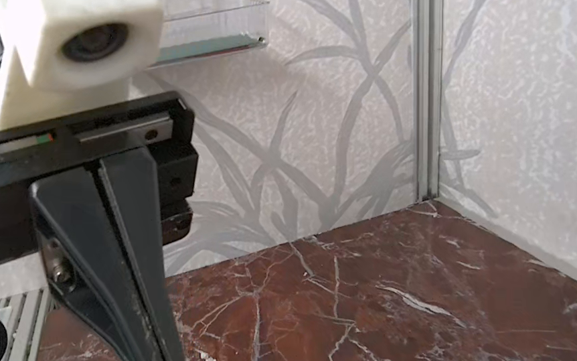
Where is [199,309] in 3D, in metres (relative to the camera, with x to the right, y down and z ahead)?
(-0.135, 0.179, 0.653)

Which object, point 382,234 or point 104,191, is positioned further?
point 382,234

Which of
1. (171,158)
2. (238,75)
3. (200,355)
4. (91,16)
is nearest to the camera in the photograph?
(91,16)

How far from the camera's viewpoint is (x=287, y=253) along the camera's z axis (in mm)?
767

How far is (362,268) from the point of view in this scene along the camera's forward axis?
709mm

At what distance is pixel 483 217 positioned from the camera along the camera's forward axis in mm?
841

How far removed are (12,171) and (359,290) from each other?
22.79 inches

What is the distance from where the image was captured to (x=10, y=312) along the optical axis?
0.676 meters

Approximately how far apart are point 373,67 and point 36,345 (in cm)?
69.6

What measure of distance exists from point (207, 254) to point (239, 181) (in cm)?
14.4

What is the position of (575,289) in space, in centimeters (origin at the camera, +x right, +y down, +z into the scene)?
(34.1, 12.7, 63.6)

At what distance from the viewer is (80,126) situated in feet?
0.539

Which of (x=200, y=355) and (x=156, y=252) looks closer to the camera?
(x=156, y=252)

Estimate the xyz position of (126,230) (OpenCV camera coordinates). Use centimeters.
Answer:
(-5.6, 1.6, 14.6)

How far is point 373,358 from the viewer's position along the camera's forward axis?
1.808ft

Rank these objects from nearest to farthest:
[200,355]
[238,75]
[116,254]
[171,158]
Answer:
[116,254], [171,158], [200,355], [238,75]

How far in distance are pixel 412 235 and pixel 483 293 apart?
161 millimetres

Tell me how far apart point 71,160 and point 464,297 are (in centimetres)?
59.1

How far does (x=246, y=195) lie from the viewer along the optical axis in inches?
32.63

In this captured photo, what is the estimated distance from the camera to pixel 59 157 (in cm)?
14.9

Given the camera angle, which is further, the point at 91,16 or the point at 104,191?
the point at 104,191

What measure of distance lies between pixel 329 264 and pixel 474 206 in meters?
0.293

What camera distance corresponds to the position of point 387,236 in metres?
0.785
